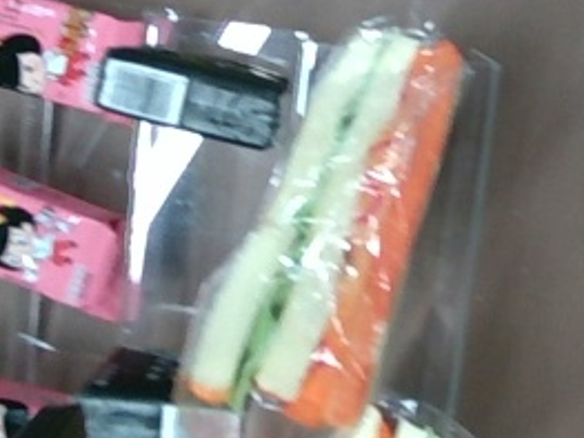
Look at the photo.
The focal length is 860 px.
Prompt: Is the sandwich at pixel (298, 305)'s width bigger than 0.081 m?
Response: No

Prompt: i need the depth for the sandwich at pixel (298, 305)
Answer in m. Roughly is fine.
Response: 0.24

